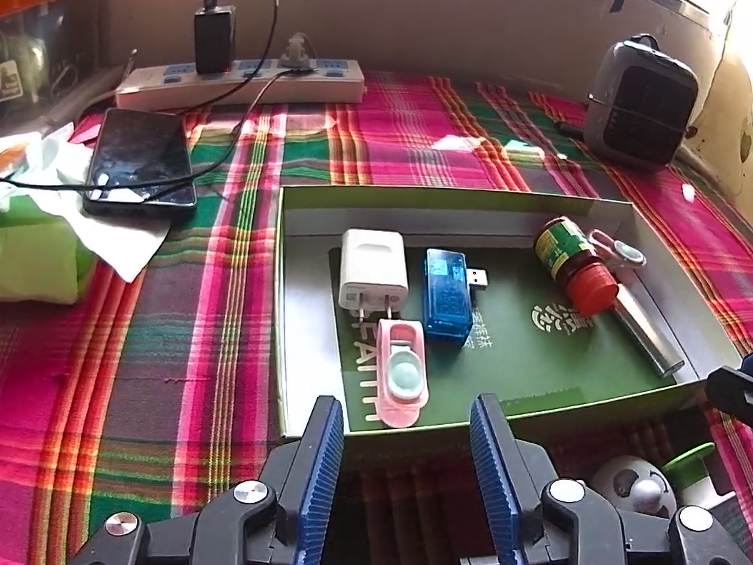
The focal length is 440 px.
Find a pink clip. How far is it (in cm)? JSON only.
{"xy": [402, 380], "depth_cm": 16.8}
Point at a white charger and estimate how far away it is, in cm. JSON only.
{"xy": [374, 277], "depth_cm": 21.0}
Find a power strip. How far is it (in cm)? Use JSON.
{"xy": [338, 80], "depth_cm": 39.0}
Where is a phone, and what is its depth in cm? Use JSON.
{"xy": [140, 148], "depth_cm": 26.8}
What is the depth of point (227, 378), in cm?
18.3
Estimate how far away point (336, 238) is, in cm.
25.5
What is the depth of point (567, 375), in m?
0.212
